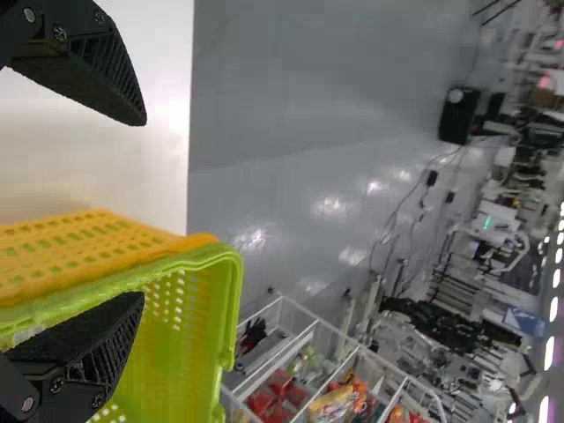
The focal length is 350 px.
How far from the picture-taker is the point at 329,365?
200.8 centimetres

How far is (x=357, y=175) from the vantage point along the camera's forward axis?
8.801ft

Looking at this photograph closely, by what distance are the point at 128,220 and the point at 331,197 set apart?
2.174 m

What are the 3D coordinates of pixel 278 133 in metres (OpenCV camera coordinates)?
(-0.017, -0.380, 1.765)

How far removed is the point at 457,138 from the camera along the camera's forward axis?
12.402ft

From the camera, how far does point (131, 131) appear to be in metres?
0.423

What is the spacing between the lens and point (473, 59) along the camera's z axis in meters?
3.993

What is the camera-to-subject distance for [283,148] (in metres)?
1.843

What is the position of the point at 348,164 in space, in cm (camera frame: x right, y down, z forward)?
(48.4, -31.6, 249.7)

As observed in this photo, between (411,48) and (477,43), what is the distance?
6.100 ft

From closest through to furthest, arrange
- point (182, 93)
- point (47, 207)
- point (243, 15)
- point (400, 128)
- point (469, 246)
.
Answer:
point (47, 207) < point (182, 93) < point (243, 15) < point (400, 128) < point (469, 246)

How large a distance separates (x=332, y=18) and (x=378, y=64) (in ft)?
2.190

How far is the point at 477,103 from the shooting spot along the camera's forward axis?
3.570 meters

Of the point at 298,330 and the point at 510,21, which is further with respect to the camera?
the point at 510,21

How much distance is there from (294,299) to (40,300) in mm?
2493

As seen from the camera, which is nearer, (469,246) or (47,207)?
(47,207)

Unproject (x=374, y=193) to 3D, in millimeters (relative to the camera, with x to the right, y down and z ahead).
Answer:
(827, -131, 3087)

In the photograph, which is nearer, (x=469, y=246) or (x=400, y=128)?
(x=400, y=128)

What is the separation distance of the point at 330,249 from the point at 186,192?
92.06 inches

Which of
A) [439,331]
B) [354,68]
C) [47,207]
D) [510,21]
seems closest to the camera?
[47,207]

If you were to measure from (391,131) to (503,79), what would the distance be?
4277 millimetres

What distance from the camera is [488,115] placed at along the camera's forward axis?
402.2 centimetres

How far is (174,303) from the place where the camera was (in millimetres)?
375
